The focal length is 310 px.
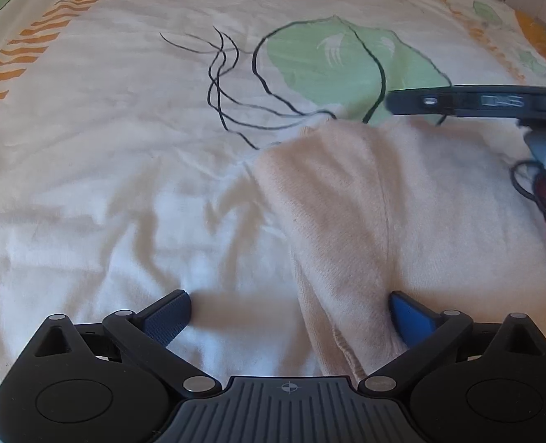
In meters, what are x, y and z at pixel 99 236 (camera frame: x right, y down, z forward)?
(-0.092, 0.008, 0.144)

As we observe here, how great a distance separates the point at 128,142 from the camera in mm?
182

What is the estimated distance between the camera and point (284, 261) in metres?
0.159

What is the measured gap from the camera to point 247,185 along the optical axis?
17.9 centimetres

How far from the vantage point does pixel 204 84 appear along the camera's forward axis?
22.9cm

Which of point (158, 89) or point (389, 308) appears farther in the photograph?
point (158, 89)

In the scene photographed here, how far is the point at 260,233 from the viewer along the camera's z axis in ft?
0.540

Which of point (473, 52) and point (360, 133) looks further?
point (473, 52)

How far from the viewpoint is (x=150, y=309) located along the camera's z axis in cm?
9.9

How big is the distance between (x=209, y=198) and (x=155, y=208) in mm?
31

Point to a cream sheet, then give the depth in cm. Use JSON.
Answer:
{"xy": [107, 154], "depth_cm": 17.4}

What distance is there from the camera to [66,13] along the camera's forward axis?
0.280 meters

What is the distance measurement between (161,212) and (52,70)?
0.223 metres

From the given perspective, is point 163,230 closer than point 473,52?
Yes

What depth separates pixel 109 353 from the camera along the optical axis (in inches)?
3.13

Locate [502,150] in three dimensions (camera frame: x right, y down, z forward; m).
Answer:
(0.229, -0.072, 0.238)

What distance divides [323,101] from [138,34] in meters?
0.214

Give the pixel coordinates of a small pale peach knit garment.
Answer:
(395, 212)

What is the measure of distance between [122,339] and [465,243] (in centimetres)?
18.6
